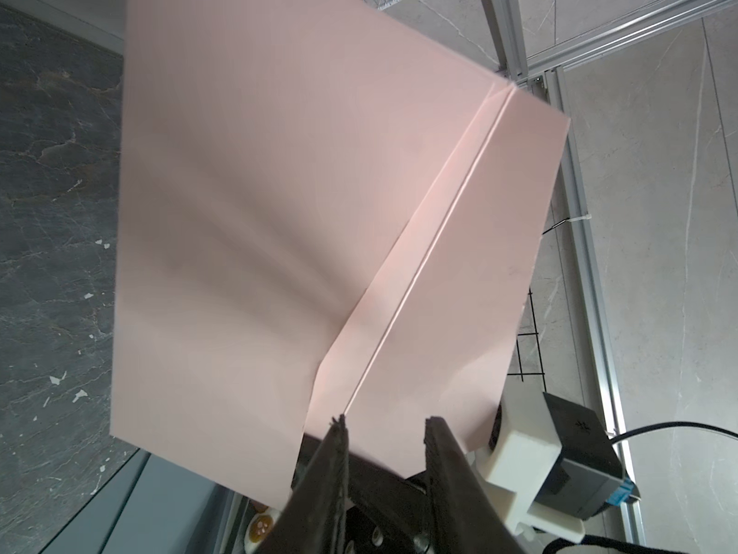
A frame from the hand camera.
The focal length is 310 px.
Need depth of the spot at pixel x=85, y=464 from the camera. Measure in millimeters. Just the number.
321
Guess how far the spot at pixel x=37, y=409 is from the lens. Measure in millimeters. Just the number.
299
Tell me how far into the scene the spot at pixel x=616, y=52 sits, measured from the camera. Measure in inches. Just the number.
20.0
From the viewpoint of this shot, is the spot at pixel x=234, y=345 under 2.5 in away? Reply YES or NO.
NO.
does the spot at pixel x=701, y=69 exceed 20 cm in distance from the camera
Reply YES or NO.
YES.
